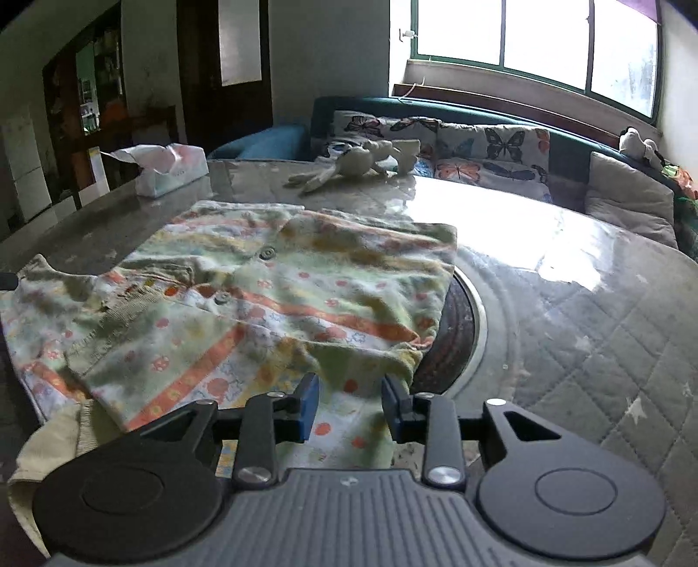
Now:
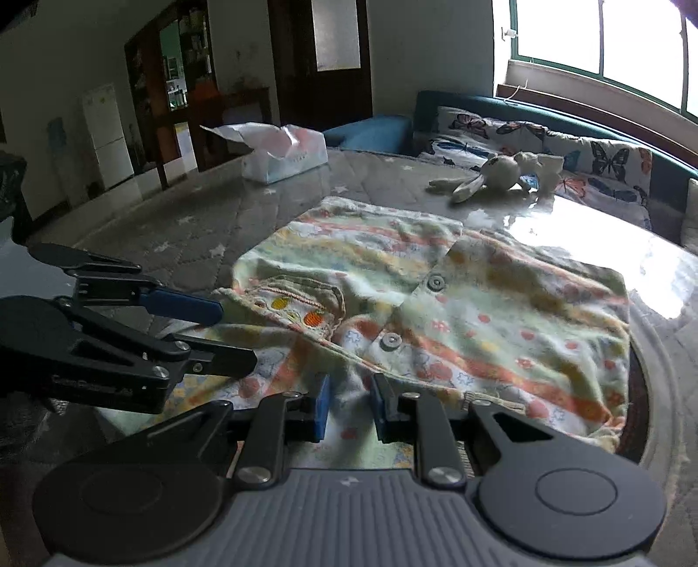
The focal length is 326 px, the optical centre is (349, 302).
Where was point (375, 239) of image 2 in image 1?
[227, 228]
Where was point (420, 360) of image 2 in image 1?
[242, 308]
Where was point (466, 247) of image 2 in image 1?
[296, 223]
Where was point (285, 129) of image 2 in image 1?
[169, 147]
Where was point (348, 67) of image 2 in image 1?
[251, 80]
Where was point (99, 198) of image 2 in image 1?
[20, 230]
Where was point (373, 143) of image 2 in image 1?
[267, 153]
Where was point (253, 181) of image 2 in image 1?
[145, 196]
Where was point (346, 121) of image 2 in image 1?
[245, 134]
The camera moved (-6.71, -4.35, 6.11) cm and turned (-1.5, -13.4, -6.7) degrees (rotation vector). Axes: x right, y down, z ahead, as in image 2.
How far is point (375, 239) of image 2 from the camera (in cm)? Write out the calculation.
Match in image 1: (227, 228)
Lens distortion: too large to triangulate
Estimated depth ≈ 29.9 cm
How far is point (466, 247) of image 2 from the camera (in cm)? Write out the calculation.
Match in image 1: (296, 223)
Lens distortion: too large to triangulate
Estimated depth ≈ 26.4 cm
